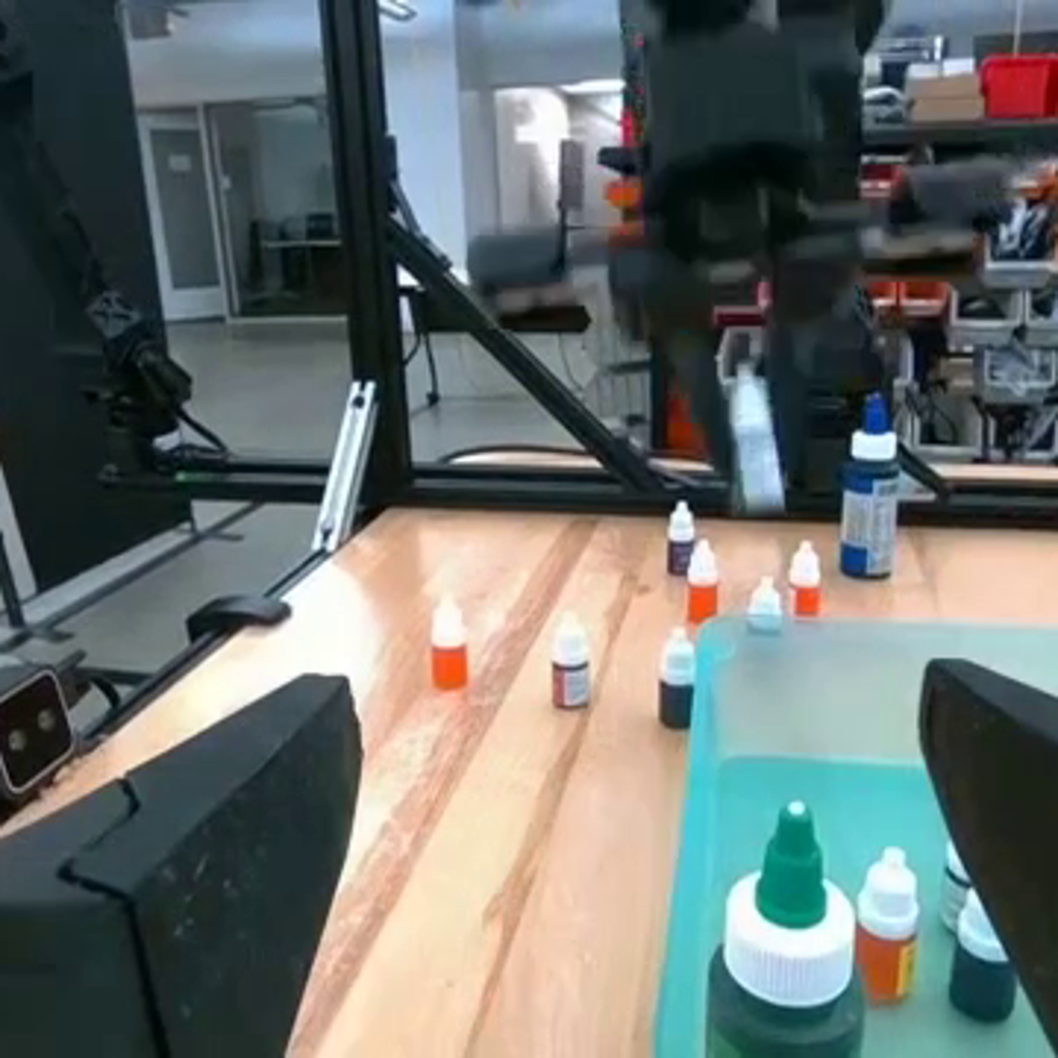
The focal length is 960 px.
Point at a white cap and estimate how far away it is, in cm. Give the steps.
Location: (886, 900)
Edge pixels: (887, 850), (887, 938)
Span in the image = 938 - 850 = 88 px
Actual span: about 2.6 cm
Depth = focal length * actual span / span in the image = 960 * 2.6 / 88 = 28.4 cm
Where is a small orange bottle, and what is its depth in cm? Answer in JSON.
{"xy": [448, 618], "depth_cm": 50.1}
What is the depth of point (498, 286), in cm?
33.0
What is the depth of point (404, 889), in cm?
35.7
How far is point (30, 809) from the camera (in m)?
0.409
